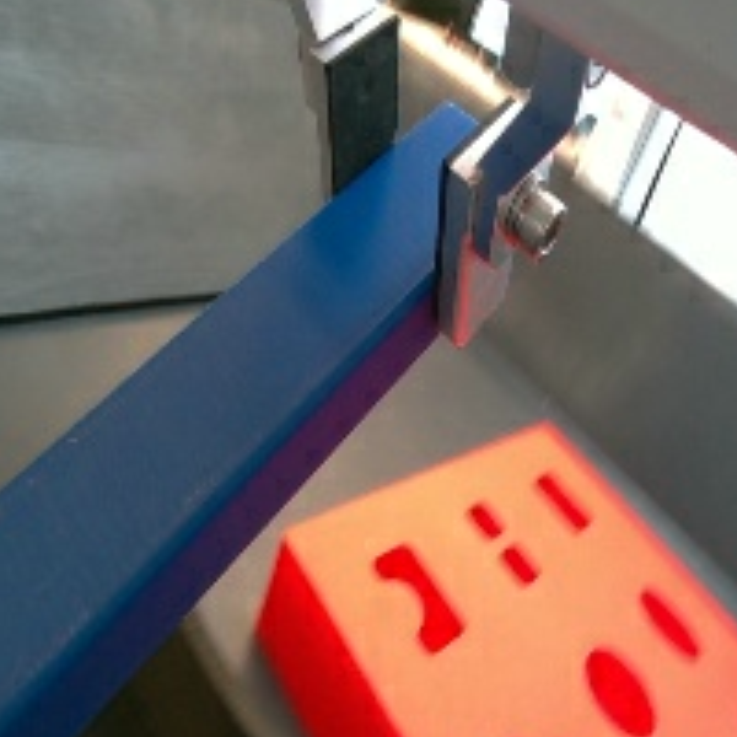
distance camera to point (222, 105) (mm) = 468
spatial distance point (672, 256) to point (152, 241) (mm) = 426
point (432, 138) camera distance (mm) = 149
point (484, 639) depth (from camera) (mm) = 253
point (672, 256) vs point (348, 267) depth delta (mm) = 362
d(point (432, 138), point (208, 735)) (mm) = 160
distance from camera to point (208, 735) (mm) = 193
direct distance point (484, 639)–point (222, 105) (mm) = 371
